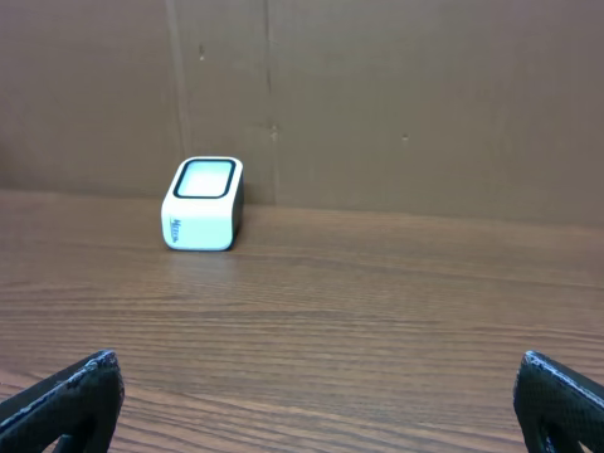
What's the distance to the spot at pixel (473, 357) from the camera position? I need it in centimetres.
35.2 cm
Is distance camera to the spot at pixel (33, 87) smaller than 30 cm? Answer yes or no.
no
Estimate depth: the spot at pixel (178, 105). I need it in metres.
0.628 m
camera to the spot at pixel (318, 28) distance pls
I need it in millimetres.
545 mm
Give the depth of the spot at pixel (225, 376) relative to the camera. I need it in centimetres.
33.9 cm
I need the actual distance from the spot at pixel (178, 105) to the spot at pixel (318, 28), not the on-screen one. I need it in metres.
0.242 m
